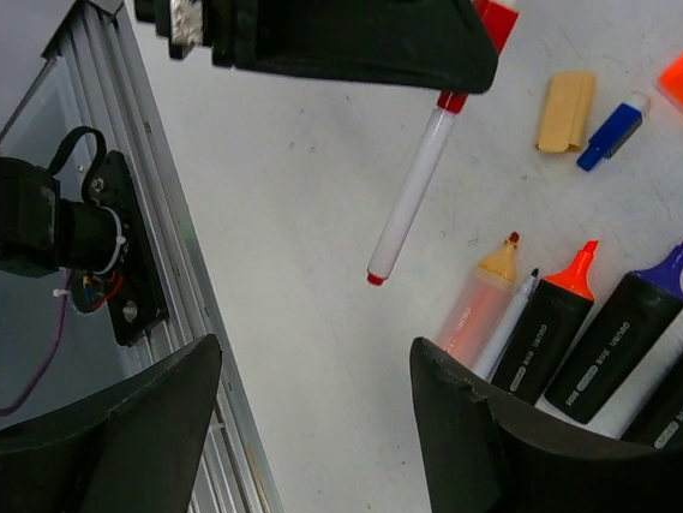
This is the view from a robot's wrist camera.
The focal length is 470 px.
**Question:** What's the sideways correction so the jaws line up with the thin white pen at pixel <486, 363>?
1: right: 9 centimetres
2: left: 9 centimetres
**Answer:** 1: right: 9 centimetres

**Question:** What's the sideways correction so the jaws line up with the orange cap at pixel <571, 279>?
1: left: 12 centimetres
2: right: 12 centimetres
**Answer:** 2: right: 12 centimetres

**Question:** What is the forward (approach-axis) distance from the jaw tips to the thin white pen at pixel <486, 363>?
1: 3 centimetres
2: 2 centimetres
3: 6 centimetres
4: 10 centimetres
**Answer:** 3: 6 centimetres

